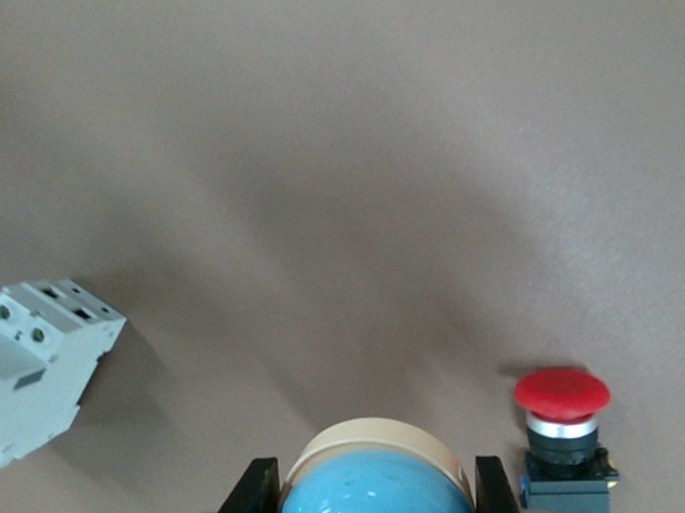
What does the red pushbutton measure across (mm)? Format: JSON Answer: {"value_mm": 36}
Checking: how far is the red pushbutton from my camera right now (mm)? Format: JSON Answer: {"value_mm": 205}
